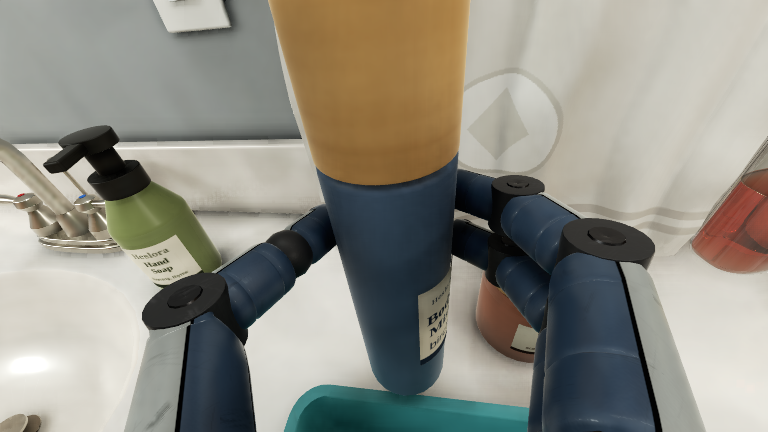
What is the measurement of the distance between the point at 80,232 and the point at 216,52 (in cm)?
32.5

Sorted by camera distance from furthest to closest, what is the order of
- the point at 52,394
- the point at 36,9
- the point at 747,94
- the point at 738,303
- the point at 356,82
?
the point at 52,394, the point at 36,9, the point at 738,303, the point at 747,94, the point at 356,82

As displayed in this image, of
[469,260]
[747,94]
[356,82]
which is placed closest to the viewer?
[356,82]

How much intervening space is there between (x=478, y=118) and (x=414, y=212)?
7.16 inches

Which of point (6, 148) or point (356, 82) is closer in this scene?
point (356, 82)

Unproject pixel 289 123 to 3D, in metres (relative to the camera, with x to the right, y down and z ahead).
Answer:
(-0.117, -0.115, 0.371)

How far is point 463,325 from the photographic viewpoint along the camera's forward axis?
285mm

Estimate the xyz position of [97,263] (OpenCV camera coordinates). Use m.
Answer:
(-0.389, 0.065, 0.406)

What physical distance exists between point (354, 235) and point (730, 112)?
0.927 ft

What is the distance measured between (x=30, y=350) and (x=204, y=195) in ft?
1.080

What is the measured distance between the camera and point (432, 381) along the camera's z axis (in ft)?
0.569

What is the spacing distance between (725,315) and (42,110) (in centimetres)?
83.6

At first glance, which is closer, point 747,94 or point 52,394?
point 747,94

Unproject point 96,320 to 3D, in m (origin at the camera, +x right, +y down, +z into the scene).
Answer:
(-0.401, 0.146, 0.417)

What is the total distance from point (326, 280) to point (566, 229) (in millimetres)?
301

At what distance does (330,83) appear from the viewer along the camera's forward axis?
0.211ft

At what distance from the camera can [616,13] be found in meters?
0.176

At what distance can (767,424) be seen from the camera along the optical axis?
0.682ft

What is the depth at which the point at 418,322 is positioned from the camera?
0.125 metres

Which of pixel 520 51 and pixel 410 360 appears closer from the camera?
pixel 410 360

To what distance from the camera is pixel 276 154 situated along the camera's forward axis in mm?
378

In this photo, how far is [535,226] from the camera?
8.1cm

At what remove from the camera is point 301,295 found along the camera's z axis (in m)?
0.330
